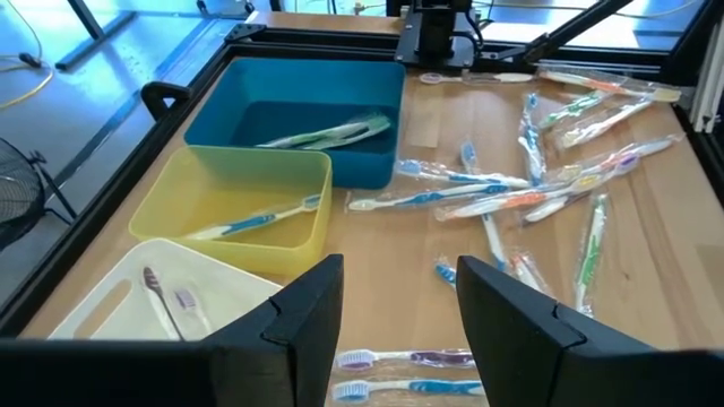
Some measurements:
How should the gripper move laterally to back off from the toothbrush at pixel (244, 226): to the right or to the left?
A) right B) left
A) right
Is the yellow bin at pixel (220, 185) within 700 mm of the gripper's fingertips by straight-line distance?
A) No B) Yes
B) Yes
